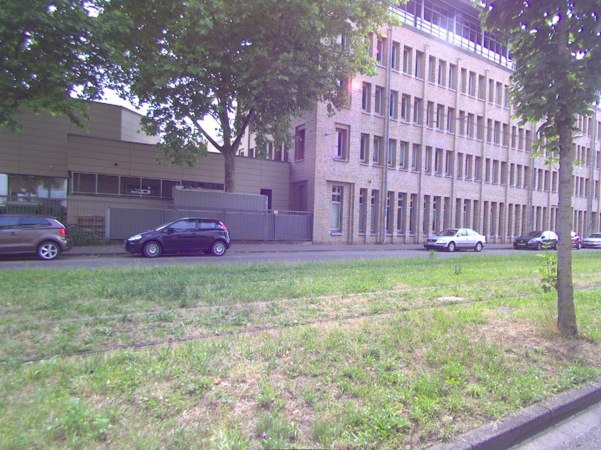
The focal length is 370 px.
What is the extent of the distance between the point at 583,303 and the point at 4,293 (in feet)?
32.8

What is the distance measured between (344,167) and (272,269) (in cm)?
1494

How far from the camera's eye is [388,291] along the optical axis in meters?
7.42

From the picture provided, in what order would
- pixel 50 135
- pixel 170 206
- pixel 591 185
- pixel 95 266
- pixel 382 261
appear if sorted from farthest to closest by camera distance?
pixel 591 185 → pixel 50 135 → pixel 170 206 → pixel 382 261 → pixel 95 266

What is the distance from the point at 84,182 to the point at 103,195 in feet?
15.1

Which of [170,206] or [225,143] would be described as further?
[225,143]

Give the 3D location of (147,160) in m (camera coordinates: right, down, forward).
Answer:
(-8.49, -3.45, 20.55)

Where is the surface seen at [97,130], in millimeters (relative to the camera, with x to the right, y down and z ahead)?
(-12639, -5686, 23218)

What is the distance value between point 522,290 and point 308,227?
49.0 ft

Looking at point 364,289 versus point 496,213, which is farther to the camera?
point 496,213

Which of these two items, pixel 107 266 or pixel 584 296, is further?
pixel 107 266

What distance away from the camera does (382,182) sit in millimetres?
25490

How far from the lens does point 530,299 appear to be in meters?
7.17

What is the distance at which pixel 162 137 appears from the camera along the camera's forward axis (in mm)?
14623

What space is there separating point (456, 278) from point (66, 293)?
8606 millimetres

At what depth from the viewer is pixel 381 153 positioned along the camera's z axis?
2537 centimetres

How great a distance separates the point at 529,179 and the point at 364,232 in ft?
68.1

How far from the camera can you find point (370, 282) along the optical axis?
328 inches

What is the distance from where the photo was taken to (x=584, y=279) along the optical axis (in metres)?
10.2

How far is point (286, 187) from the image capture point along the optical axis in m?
25.1

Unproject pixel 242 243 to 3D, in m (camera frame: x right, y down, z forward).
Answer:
(-3.02, 0.93, 19.28)

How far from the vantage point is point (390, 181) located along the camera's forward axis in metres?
25.9

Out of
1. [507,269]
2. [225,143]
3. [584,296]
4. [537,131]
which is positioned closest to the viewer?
[537,131]
